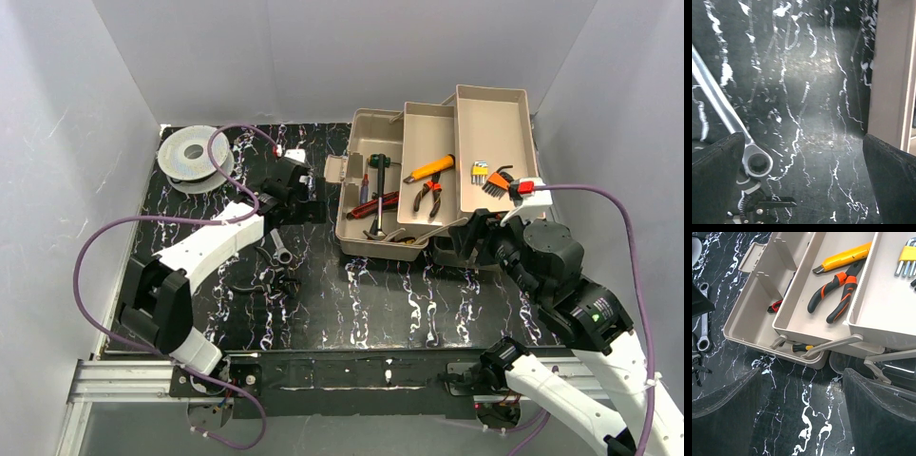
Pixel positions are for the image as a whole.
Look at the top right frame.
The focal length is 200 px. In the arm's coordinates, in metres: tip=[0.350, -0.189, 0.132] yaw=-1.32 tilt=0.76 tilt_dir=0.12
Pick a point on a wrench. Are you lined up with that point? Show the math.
Wrench: at (710, 90)
Spot straight below the gripper: (792, 116)
Gap right in the image ≈ -0.099 m
Gap up in the image ≈ 0.033 m
Image right, in the arm's axes = (cos(yaw), sin(yaw)) = (cos(-1.32), sin(-1.32)) = (0.248, -0.969)
Image up, in the arm's axes = (-sin(yaw), cos(yaw)) = (0.969, 0.248)
Move = gap right · image right + gap up · image up = -0.099 · (0.248, -0.969) + 0.033 · (0.969, 0.248) = (0.007, 0.104) m
Goal = tip + move = (0.350, -0.189) + (0.007, 0.104) = (0.357, -0.085) m
Length of the move = √(0.007² + 0.104²) = 0.104 m
Lined up (within 0.02 m)? 0.104 ≥ 0.02, so no
